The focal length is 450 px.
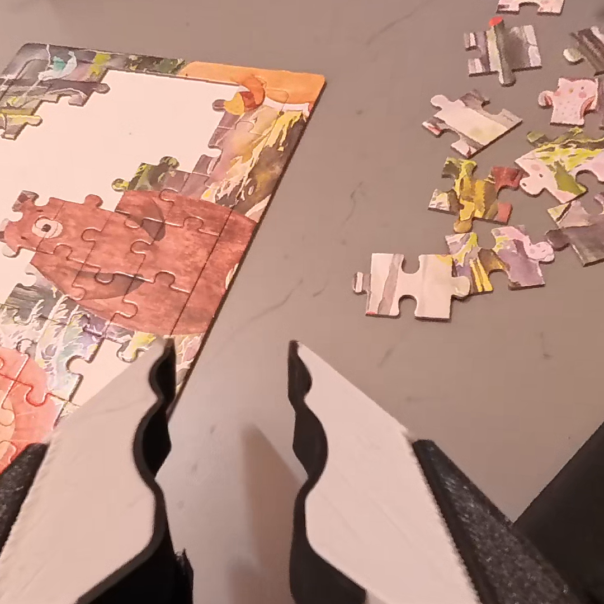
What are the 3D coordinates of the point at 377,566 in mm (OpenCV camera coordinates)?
(12, 40, 65)

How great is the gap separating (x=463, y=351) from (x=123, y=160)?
0.676ft

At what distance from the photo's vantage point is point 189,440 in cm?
17.6

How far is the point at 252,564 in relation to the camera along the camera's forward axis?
15.0 cm

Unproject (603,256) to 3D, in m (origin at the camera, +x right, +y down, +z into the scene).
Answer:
(0.122, -0.015, 0.213)

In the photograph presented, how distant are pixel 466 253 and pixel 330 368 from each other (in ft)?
0.400

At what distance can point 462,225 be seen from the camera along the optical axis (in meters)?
0.225

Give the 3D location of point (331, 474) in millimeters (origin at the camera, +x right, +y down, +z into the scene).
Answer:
(5, 33, 82)

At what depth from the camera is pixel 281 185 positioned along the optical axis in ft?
0.812

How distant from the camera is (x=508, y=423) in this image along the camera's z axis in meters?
0.177

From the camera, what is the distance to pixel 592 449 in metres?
0.164

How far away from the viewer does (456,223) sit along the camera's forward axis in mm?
226

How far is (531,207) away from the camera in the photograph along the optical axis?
9.04 inches

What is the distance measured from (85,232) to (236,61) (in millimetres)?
141

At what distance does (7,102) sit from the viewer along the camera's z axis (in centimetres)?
29.9
